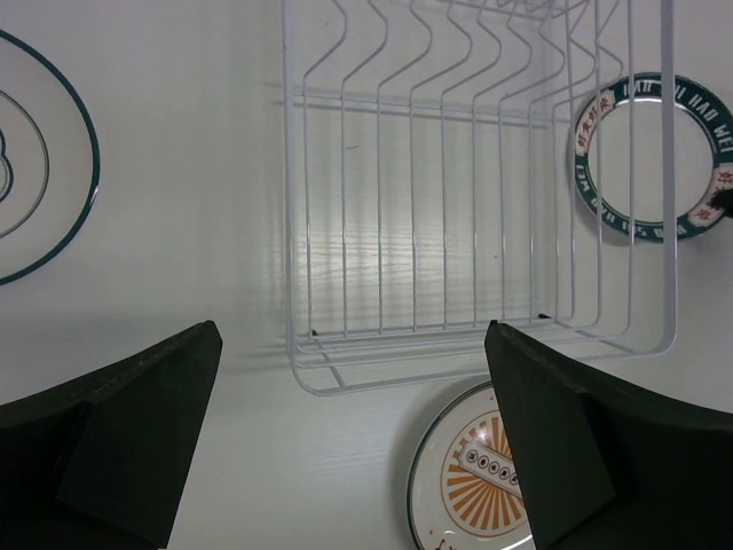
From this vantage point, how far off is the rack at [458, 194]? Give it in cm.
Approx. 42.2 cm
From where this photo was taken, how far away is point [101, 158]? Give it in cm.
Approx. 32.8 cm
Looking at this photo, what's the depth of point [483, 89]? Give it in cm.
Approx. 42.9 cm
In three-dimensional space, how far apart are the rack at [458, 194] and point [101, 158]? Give it in cm.
Approx. 29.7 cm
As seen in the photo, which lies farther from the camera: point [623, 110] or point [361, 221]?
Point [623, 110]
camera to point [682, 319] distance pls
Give it in cm.
Approx. 51.6 cm
